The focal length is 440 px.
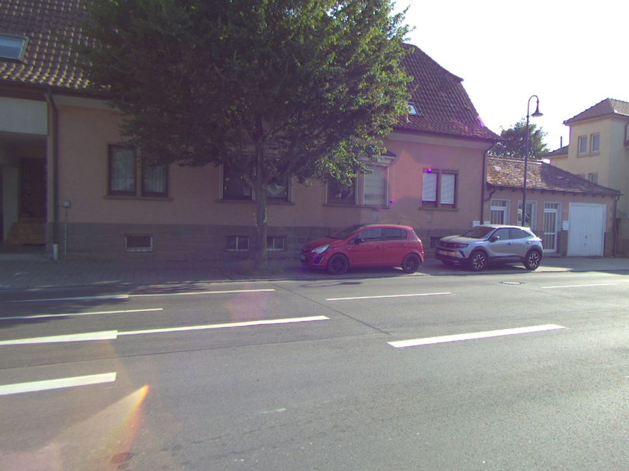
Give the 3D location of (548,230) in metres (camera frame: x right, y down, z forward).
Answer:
(11.31, -0.23, 20.30)

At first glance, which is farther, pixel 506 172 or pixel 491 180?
pixel 506 172

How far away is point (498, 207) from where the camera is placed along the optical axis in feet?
64.6

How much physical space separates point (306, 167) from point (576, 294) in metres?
7.86

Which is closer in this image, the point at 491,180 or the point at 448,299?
the point at 448,299

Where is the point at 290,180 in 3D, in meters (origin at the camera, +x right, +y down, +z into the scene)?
(-0.86, -1.93, 15.87)

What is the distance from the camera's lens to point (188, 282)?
10507 mm

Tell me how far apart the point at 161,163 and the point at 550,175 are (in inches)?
716

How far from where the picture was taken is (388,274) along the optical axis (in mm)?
12462

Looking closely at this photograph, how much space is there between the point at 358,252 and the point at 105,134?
8533 millimetres

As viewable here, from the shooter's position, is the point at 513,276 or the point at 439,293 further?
the point at 513,276

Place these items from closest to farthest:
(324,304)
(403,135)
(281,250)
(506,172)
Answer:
(324,304), (281,250), (403,135), (506,172)

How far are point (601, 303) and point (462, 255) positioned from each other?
6.41 meters

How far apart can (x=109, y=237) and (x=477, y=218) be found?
14305 millimetres

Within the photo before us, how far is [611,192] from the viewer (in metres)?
21.4

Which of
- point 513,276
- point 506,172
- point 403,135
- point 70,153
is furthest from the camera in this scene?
point 506,172

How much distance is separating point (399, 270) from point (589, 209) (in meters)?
13.7

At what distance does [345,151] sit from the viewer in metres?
13.5

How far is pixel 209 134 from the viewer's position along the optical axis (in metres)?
12.9

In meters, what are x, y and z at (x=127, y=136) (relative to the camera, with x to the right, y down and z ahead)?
(-4.85, -2.49, 11.84)

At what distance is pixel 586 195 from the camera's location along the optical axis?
20.8m

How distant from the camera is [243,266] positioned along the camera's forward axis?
41.7ft

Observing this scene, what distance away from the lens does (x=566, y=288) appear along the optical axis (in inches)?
398
